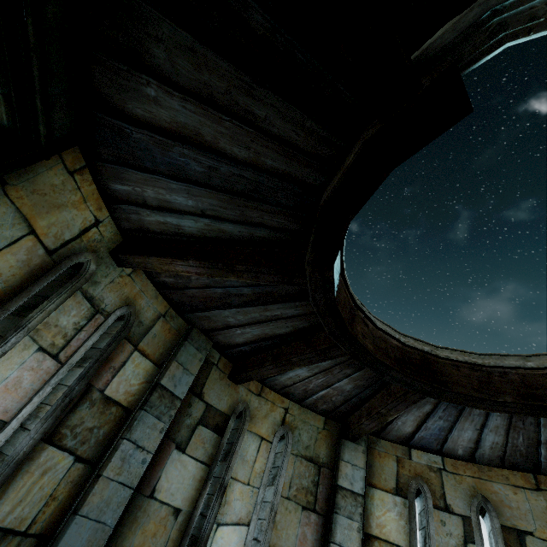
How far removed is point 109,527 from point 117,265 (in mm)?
2976

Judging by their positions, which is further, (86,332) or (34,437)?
(86,332)

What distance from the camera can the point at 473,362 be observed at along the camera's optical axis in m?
3.33

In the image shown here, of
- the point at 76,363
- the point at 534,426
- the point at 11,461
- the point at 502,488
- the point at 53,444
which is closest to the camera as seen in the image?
the point at 11,461

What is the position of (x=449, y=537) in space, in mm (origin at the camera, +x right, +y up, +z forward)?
(2748, -4105, 4258)

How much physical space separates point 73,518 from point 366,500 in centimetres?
428

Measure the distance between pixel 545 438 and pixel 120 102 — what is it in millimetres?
6356

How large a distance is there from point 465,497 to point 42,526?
590cm

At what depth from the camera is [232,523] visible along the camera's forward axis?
3977mm

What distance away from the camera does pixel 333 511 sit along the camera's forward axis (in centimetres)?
441

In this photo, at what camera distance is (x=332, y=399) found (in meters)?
4.82

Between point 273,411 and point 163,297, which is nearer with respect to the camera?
point 163,297

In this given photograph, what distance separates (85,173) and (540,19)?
11.9 feet

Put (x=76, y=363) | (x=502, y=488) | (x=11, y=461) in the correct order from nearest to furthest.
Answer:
(x=11, y=461), (x=76, y=363), (x=502, y=488)

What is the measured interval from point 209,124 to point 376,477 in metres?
6.02

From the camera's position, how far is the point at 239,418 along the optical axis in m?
4.88

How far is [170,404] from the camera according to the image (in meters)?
3.91

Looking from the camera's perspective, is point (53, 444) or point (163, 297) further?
point (163, 297)

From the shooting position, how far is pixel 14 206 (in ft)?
7.82

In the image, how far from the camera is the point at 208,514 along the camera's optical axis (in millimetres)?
3895

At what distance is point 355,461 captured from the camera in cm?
491

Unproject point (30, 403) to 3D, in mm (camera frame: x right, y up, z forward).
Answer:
(-2386, -1279, 2684)

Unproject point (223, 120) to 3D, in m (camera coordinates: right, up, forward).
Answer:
(-0.40, 1.22, 2.18)
